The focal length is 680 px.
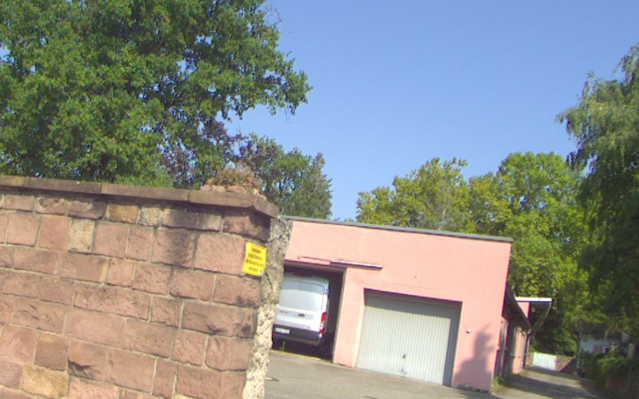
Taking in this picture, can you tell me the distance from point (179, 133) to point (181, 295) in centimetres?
2330

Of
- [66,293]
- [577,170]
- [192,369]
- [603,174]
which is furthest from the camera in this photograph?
[577,170]

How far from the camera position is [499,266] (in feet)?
62.9

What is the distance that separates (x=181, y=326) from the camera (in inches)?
178

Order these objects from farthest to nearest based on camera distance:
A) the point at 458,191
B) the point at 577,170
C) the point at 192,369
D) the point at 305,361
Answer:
the point at 458,191 → the point at 577,170 → the point at 305,361 → the point at 192,369

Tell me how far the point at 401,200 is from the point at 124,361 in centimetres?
7848

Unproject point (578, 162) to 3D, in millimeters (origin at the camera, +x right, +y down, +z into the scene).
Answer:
(10801, -1389, 31316)

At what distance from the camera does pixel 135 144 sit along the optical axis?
23.8 m

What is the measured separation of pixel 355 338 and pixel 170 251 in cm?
1577

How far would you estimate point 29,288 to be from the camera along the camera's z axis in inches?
198

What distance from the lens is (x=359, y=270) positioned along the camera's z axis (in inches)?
797

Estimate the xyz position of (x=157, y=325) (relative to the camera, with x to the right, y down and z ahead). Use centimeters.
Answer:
(-114, 85, 460)

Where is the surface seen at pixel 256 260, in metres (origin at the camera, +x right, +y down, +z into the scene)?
(-0.44, 0.41, 4.68)

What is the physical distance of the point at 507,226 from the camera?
83788 millimetres

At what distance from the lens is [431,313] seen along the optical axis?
1983cm

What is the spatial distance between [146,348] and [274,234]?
4.05 ft

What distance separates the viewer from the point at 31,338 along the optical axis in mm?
4919

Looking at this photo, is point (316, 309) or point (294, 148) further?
point (294, 148)

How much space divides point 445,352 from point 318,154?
35702 millimetres

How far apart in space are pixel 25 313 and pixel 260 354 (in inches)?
73.7

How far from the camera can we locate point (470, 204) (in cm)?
8178

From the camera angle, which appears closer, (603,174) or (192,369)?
(192,369)

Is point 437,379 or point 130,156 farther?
point 130,156
